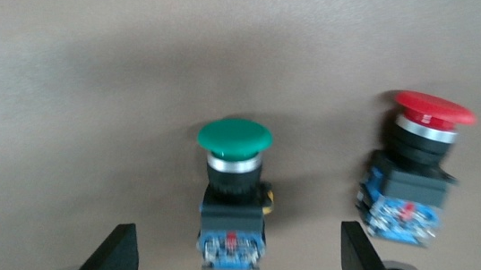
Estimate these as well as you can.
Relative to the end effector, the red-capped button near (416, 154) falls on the right.
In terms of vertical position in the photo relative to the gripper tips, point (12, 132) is further up.
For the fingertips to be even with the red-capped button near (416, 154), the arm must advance 12 millimetres.
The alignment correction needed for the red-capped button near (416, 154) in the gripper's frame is 88 millimetres to the right and 33 millimetres up.
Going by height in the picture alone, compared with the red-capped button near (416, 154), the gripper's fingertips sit lower.
